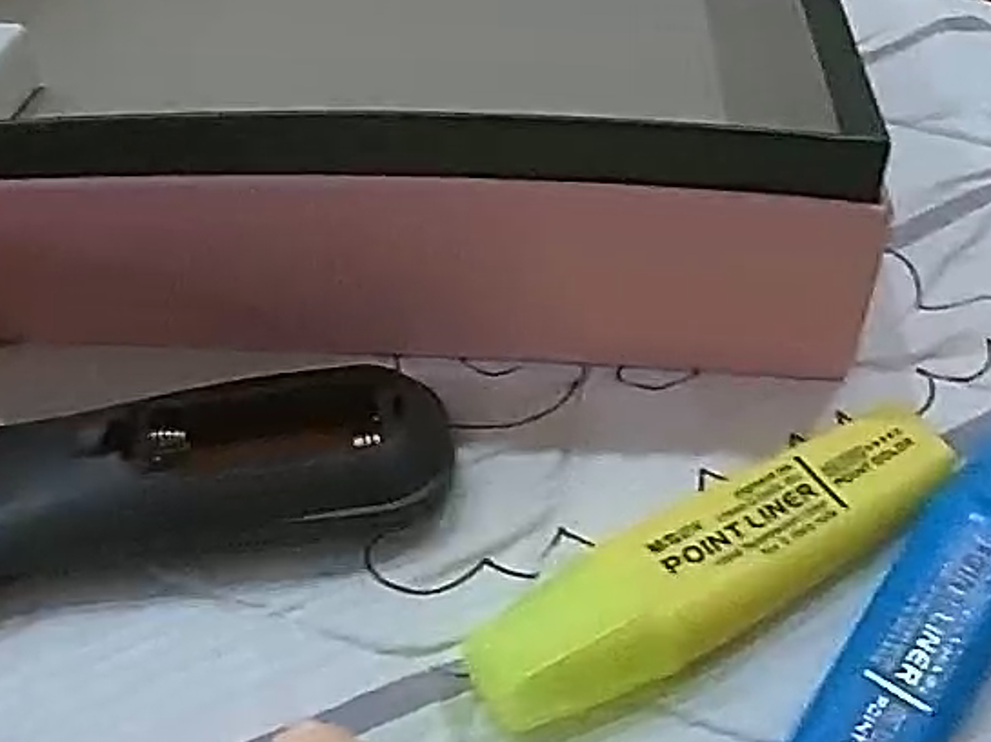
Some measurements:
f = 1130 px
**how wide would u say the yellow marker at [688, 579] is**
That'd be about 2.5 centimeters.

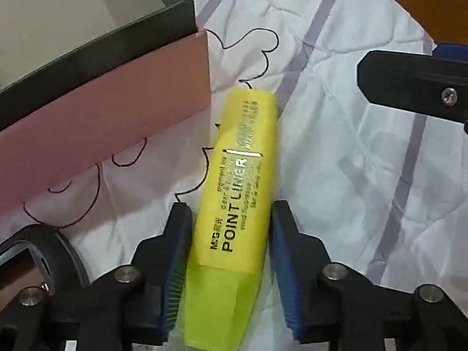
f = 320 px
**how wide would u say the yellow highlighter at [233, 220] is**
That'd be about 2.4 centimeters.

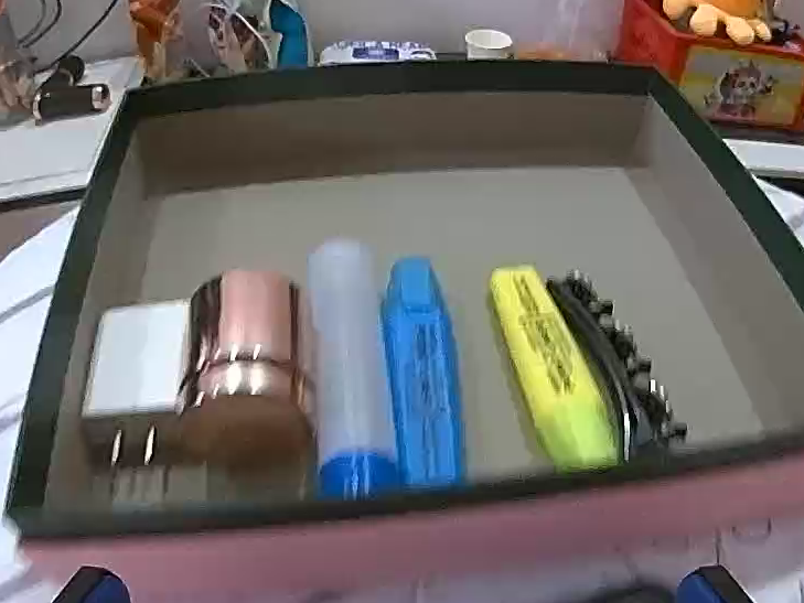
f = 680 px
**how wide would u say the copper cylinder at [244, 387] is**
That'd be about 3.9 centimeters.

